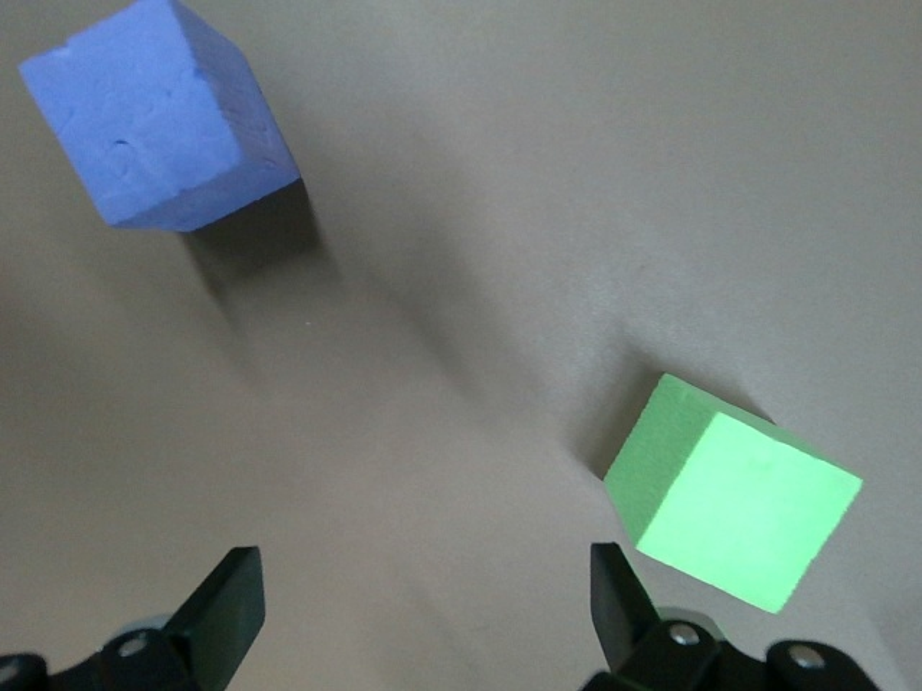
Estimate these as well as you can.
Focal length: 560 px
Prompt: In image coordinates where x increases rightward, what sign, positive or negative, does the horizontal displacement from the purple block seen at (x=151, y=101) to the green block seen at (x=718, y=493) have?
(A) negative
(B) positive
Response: B

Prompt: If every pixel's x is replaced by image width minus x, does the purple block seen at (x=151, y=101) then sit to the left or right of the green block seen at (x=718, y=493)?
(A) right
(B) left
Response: A

